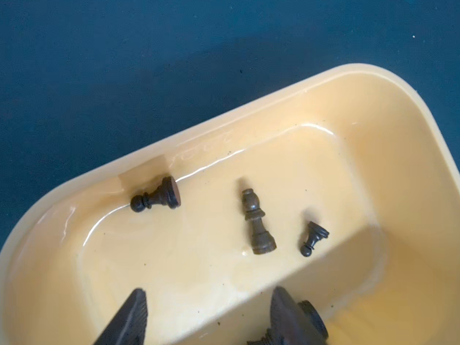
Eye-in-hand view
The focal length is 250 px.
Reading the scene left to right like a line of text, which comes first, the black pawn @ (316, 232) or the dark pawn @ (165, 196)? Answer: the dark pawn
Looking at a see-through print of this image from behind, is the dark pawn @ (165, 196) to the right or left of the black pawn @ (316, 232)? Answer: right
